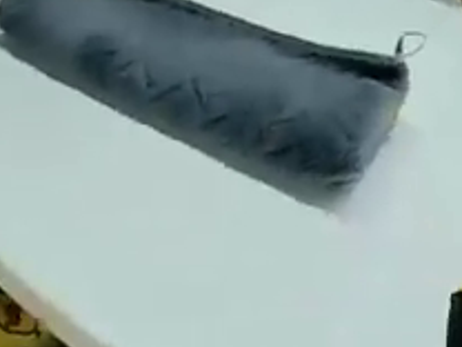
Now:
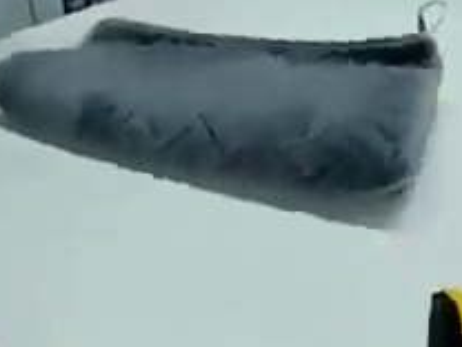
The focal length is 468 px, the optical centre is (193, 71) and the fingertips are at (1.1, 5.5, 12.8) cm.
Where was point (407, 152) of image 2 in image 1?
[360, 153]
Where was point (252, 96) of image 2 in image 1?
[239, 73]
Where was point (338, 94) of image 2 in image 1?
[314, 90]
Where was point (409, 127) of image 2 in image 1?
[366, 133]
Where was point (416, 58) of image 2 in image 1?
[388, 78]
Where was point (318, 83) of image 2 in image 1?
[298, 76]
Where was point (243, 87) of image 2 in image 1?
[233, 63]
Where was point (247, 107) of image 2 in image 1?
[234, 81]
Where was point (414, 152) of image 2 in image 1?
[366, 154]
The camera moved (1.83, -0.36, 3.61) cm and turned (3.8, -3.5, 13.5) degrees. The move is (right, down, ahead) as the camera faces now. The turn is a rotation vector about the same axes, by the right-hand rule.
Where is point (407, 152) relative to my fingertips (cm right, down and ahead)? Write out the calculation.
In image 1: (360, 153)
Lens distortion: too large to triangulate
Estimated depth ≈ 22.9 cm
Right of the camera ≈ 11.4 cm
Down from the camera ≈ 4.3 cm
Offset = (right, down, depth) − fingertips = (11.4, 4.3, 22.9) − (1.1, 5.5, 12.8) = (10.3, -1.2, 10.1) cm
Between the fingers? no
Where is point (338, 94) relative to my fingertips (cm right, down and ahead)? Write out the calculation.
In image 1: (314, 90)
Lens distortion: too large to triangulate
Estimated depth ≈ 29.8 cm
Right of the camera ≈ 9.6 cm
Down from the camera ≈ 1.5 cm
Offset = (right, down, depth) − fingertips = (9.6, 1.5, 29.8) − (1.1, 5.5, 12.8) = (8.5, -4.0, 17.0) cm
Between the fingers? no
